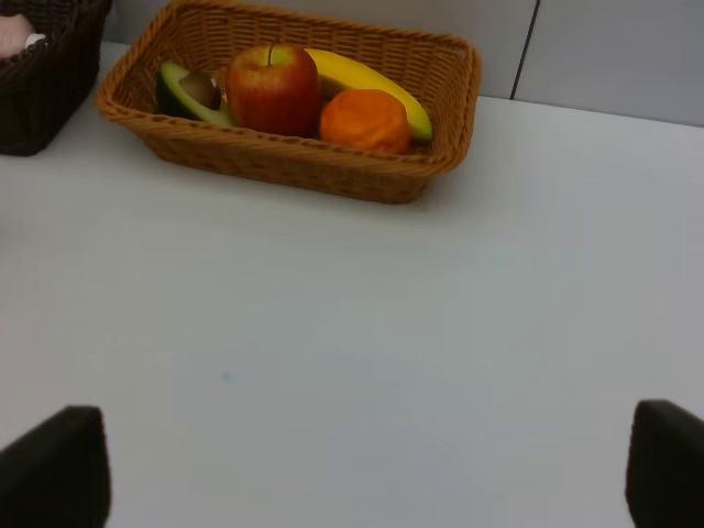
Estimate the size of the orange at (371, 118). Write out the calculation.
Physical size ≈ 7.0 cm
Edge pixels: (323, 111), (409, 125)
Size in the image = √((409 − 323)² + (125 − 111)²) = 87 px
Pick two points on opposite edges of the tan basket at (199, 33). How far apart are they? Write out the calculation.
Physical size ≈ 29.2 cm
Edge pixels: (113, 70), (471, 128)
Size in the image = √((471 − 113)² + (128 − 70)²) = 363 px
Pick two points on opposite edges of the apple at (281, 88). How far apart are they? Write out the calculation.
Physical size ≈ 7.7 cm
Edge pixels: (227, 82), (321, 94)
Size in the image = √((321 − 227)² + (94 − 82)²) = 95 px
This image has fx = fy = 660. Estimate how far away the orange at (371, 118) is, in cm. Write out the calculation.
Distance from the camera = focal length × physical size / size in the image = 660 × 7.0 / 87 = 53.1 cm
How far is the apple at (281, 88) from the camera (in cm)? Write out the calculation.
Distance from the camera = focal length × physical size / size in the image = 660 × 7.7 / 95 = 53.5 cm
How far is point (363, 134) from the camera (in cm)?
52.0
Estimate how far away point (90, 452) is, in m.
0.106
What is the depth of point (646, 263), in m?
0.531
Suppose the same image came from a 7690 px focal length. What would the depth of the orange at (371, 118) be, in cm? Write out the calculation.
Distance from the camera = focal length × physical size / size in the image = 7690 × 7.0 / 87 = 618.7 cm
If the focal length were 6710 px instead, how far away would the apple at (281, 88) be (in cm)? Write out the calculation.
Distance from the camera = focal length × physical size / size in the image = 6710 × 7.7 / 95 = 543.9 cm
